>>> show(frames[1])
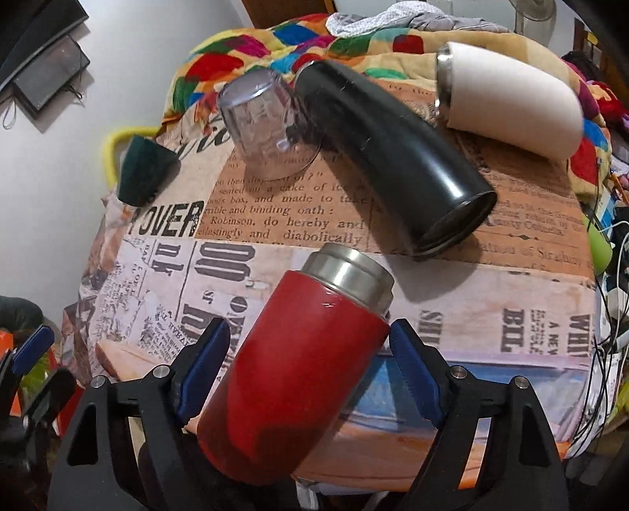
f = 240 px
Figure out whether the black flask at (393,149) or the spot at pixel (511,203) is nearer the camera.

the black flask at (393,149)

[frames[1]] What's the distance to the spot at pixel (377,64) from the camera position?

40 centimetres

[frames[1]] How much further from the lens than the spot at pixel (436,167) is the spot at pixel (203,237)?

11 centimetres

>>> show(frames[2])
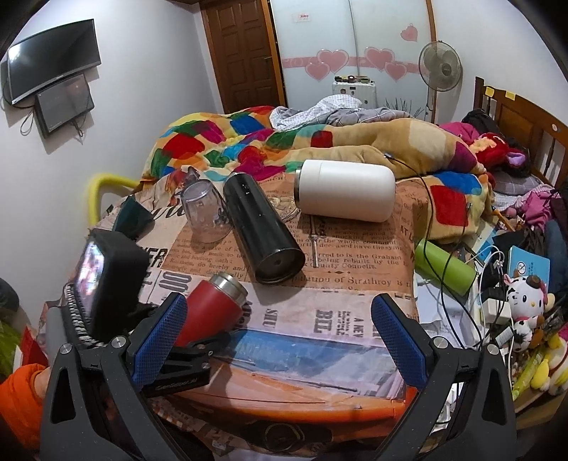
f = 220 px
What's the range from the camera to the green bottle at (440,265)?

37 centimetres

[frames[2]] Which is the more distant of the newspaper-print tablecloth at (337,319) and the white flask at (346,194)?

the white flask

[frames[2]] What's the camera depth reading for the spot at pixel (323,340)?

21 centimetres

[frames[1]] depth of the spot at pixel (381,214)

16 centimetres

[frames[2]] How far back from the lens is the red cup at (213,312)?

20 centimetres

